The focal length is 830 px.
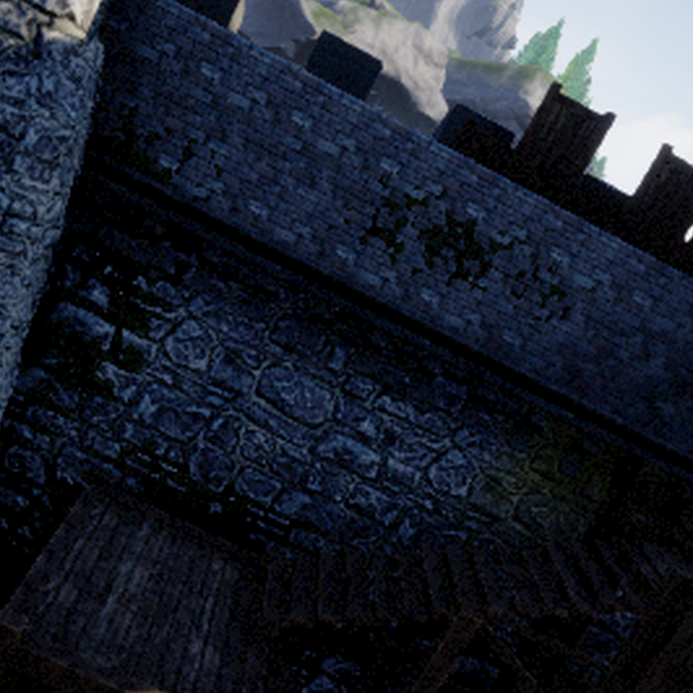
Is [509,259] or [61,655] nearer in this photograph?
[61,655]

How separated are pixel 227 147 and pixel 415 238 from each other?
319cm

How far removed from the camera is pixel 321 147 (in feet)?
41.2

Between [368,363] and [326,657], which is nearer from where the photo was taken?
[368,363]

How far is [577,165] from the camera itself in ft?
44.8

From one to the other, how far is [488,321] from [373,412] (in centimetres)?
252

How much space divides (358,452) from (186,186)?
5304mm

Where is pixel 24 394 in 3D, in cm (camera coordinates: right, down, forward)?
(-545, 80, 1402)

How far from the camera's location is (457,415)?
14162mm

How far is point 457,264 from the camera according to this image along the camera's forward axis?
13055 millimetres

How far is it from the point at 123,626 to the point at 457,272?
276 inches

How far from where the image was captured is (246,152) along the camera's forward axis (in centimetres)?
1256

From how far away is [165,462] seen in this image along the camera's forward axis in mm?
14376

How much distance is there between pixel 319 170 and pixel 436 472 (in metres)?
5.56

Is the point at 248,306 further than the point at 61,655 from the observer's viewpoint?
Yes

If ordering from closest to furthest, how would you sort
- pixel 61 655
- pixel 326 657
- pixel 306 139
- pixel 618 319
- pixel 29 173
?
1. pixel 61 655
2. pixel 29 173
3. pixel 306 139
4. pixel 618 319
5. pixel 326 657

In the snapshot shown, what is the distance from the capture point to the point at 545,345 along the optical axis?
1342cm

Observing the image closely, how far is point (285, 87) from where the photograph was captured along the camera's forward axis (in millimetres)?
12327

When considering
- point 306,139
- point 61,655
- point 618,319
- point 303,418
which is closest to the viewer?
point 61,655

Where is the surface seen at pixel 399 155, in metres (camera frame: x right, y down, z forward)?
(0.80, -2.92, 12.61)

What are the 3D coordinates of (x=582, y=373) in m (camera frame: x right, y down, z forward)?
(3.80, 0.42, 13.55)

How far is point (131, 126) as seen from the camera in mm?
12432

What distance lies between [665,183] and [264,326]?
701cm
